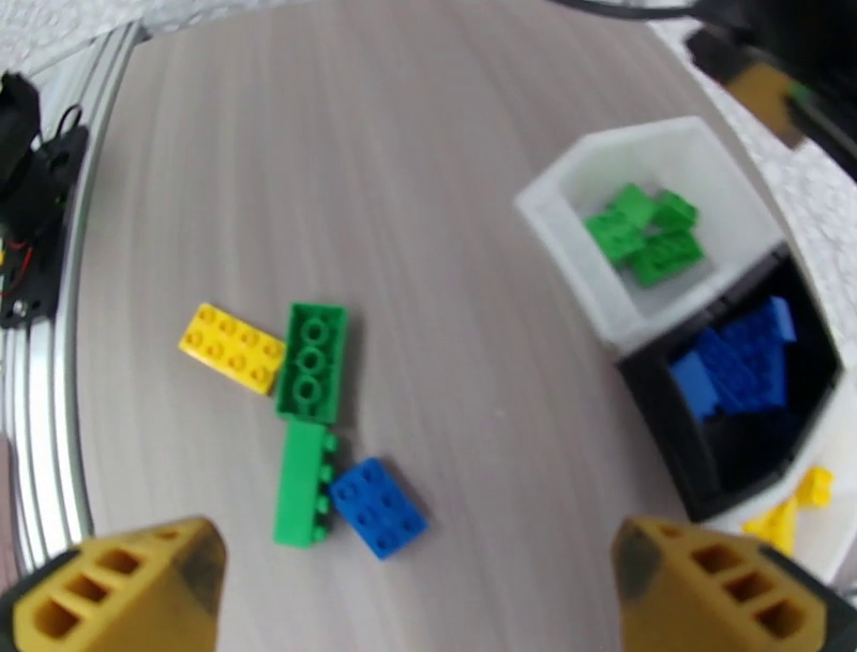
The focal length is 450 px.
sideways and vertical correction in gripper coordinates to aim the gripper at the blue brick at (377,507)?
The sideways and vertical offset from the gripper's axis to the blue brick at (377,507) is 0.026 m to the left and 0.093 m down.
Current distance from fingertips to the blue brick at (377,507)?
The fingertips are 0.133 m from the blue brick at (377,507).
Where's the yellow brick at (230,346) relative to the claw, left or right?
My answer: left.
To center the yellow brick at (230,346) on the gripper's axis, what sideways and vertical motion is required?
To center the yellow brick at (230,346) on the tool axis, the gripper moves 0.115 m to the left and 0.035 m down.
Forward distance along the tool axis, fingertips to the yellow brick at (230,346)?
The yellow brick at (230,346) is 0.154 m ahead.
